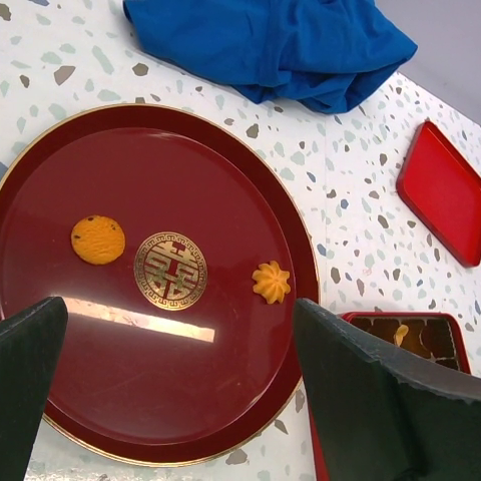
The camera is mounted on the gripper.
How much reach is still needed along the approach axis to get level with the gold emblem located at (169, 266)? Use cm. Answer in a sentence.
The approach-axis offset between the TCP and the gold emblem located at (169, 266) is 13.5 centimetres.
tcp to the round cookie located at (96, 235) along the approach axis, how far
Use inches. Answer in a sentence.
To be level with the round cookie located at (96, 235), the gripper must still advance 5.2 inches.
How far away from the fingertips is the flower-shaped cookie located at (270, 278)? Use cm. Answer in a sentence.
The straight-line distance between the gripper tips and the flower-shaped cookie located at (270, 278) is 24.6 centimetres.
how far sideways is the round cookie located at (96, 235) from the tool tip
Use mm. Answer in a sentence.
Measured left/right from the fingertips, the round cookie located at (96, 235) sits 74 millimetres left.
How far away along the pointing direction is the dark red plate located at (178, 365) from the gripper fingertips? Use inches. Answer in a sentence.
In the gripper's forward direction, the gap from the tips to the dark red plate located at (178, 365) measures 2.4 inches.
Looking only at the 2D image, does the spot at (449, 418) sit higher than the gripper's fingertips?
No.
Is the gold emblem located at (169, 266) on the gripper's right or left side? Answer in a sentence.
With respect to the fingers, the gold emblem located at (169, 266) is located on the left.
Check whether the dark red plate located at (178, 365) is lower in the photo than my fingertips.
Yes.
